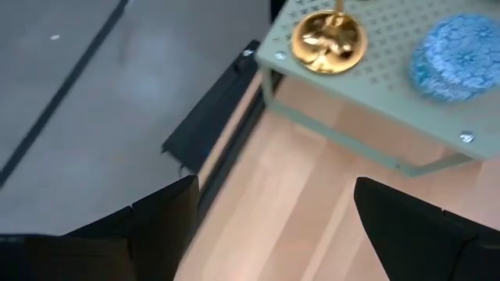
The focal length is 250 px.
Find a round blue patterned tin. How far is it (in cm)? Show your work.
Pixel: (455, 58)
Edges: (455, 16), (455, 101)
Apparent size = 101 − 16 = 85 px
Physical size ≈ 6.3 cm
Distance from the camera = focal length × physical size ÷ apparent size = 250 × 6.3 ÷ 85 = 18.5 cm
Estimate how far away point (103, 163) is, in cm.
128.0
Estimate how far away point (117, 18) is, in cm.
148.6
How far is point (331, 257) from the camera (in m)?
0.32
